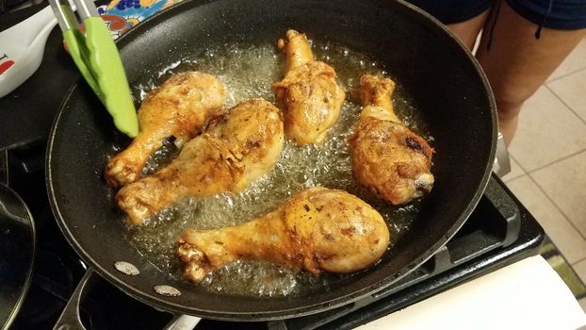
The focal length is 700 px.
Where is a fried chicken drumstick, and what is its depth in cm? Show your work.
Pixel: (294, 238)
Opposite edges: (177, 253), (386, 226)
Size in pixels = √((386 − 177)² + (253 − 226)²) = 211 px
True size ≈ 13.0 cm
Depth = focal length × true size ÷ size in pixels = 700 × 13.0 ÷ 211 = 43.1 cm
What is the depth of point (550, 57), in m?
0.58
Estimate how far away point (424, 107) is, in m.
0.51
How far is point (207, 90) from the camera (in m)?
0.51
